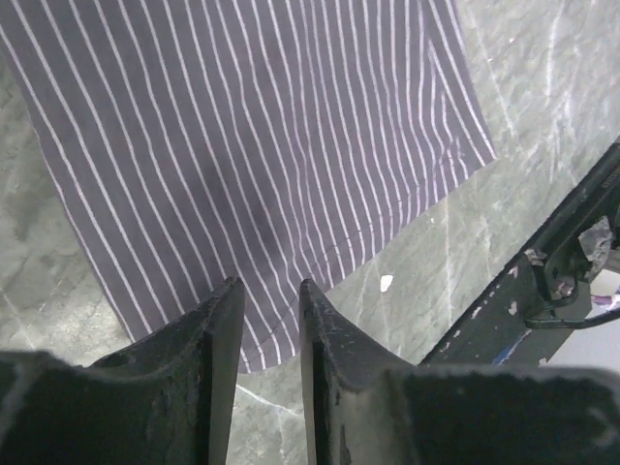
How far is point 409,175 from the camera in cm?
21.5

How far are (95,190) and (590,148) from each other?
319 millimetres

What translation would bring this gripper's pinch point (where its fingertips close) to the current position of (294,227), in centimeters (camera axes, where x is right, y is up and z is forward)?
(0.7, 2.1, 3.8)

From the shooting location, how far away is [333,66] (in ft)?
0.573

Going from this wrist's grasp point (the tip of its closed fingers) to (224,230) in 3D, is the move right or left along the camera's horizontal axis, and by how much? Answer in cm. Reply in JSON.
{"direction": "left", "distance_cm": 2.1}

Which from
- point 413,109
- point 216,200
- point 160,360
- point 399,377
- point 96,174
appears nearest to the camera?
point 399,377

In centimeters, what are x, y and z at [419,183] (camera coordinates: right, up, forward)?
(5.7, 2.5, 22.1)

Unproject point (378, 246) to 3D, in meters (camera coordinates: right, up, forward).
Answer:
(0.035, -0.007, 0.218)

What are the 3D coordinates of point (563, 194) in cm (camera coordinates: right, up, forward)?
(17.7, 2.7, 30.1)

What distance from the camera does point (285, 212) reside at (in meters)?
0.182

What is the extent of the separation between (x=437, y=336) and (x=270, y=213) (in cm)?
15.4

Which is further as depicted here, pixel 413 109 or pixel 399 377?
pixel 413 109

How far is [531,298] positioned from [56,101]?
322 millimetres

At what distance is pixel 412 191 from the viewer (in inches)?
8.63

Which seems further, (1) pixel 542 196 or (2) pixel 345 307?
(1) pixel 542 196

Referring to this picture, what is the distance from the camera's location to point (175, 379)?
0.062 m

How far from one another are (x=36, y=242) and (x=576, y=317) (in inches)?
15.14

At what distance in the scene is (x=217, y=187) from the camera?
0.162 m

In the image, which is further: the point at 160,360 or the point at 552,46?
the point at 552,46

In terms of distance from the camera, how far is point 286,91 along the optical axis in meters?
0.166

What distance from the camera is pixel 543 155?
274 mm

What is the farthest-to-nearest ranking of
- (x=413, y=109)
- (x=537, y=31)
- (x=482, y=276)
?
(x=482, y=276) → (x=537, y=31) → (x=413, y=109)

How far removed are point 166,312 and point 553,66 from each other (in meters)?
0.256

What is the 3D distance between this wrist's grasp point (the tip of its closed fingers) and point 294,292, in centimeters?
5.0

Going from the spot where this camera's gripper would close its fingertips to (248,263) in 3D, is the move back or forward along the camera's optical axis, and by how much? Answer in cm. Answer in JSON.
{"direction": "forward", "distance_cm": 3.1}

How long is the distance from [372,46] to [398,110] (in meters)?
0.033

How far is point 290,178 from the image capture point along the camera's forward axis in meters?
0.179
